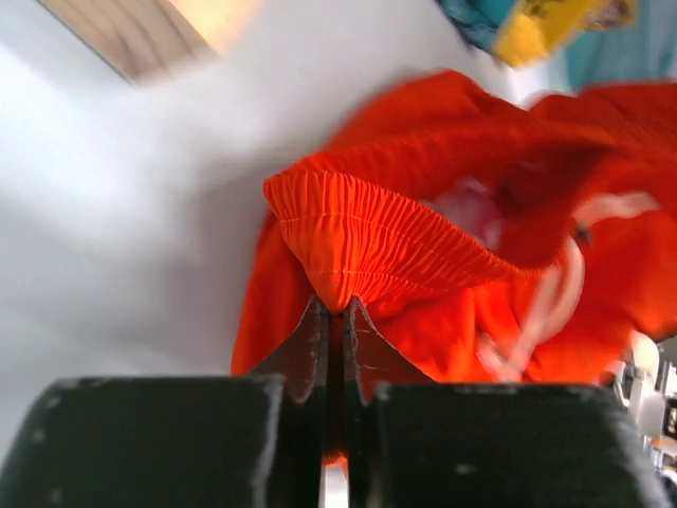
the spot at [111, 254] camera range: 0.139m
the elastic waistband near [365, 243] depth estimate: 0.138m
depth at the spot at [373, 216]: 0.138m
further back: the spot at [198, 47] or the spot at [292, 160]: The spot at [292, 160]
